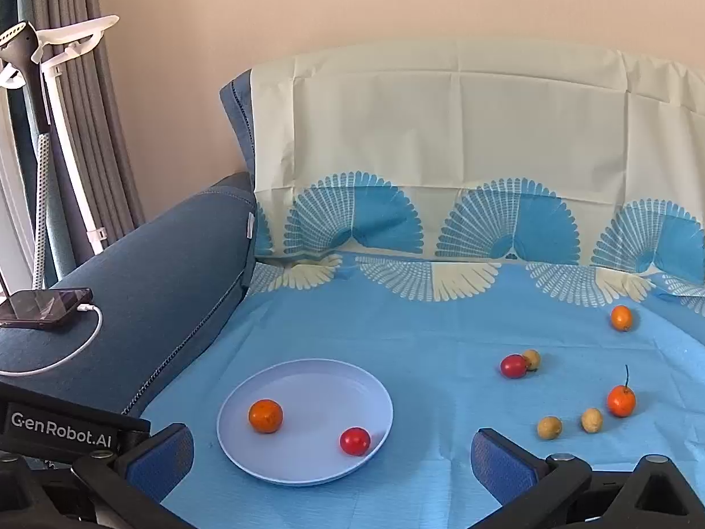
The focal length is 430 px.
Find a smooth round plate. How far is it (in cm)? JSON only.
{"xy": [323, 395], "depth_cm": 51.7}
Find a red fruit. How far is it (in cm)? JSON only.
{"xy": [514, 367], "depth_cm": 50.7}
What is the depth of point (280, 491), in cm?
41.0
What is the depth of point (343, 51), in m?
0.677
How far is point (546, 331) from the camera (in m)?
0.583
